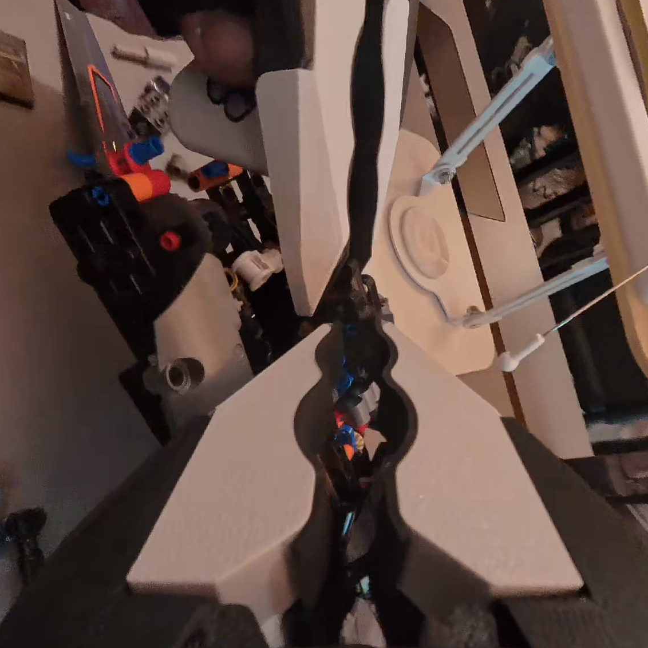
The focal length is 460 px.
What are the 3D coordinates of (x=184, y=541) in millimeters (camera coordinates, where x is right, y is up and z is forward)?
(-21, -33, 68)

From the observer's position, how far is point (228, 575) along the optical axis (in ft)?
0.203

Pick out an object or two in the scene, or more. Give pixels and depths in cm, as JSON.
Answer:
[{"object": "lego car", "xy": [188, 289], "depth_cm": 13.2}]

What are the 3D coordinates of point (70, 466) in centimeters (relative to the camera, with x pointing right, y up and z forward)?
(-9.8, -5.7, 18.2)

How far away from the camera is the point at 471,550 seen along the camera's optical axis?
6.3cm

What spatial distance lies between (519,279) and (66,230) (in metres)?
0.495

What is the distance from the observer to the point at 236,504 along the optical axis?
7.3 cm

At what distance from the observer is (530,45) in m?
2.040

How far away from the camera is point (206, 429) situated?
90 millimetres

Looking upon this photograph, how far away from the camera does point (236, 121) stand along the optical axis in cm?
13.8

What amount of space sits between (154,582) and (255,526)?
0.050ft

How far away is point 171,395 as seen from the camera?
0.135 meters

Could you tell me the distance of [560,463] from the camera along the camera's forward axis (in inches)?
3.08

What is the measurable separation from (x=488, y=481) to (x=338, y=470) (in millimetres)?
75

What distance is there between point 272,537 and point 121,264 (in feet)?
0.307
